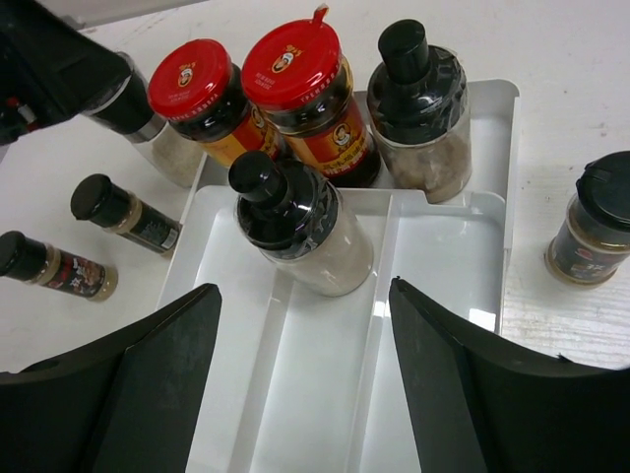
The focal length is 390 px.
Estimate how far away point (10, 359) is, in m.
0.419
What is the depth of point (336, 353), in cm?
29.3
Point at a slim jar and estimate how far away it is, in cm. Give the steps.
Pixel: (31, 261)
Edges: (50, 288), (61, 250)
Size in the image = √((61 - 50)² + (288 - 250)²) = 40 px
Real size ≈ 3.6 cm
Depth = focal length · real size / size in the image = 390 · 3.6 / 40 = 35.1 cm
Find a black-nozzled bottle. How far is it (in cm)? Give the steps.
Pixel: (291, 214)
Edges: (265, 255), (333, 187)
Size in the image = √((333 - 265)² + (255 - 187)²) = 96 px
Real size ≈ 5.6 cm
Depth = focal length · real size / size in the image = 390 · 5.6 / 96 = 22.8 cm
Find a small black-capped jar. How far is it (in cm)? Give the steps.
Pixel: (112, 207)
Edges: (118, 233), (134, 196)
Size in the image = √((134 - 118)² + (233 - 196)²) = 40 px
Real size ≈ 3.4 cm
Depth = focal length · real size / size in the image = 390 · 3.4 / 40 = 33.1 cm
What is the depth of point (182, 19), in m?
0.551
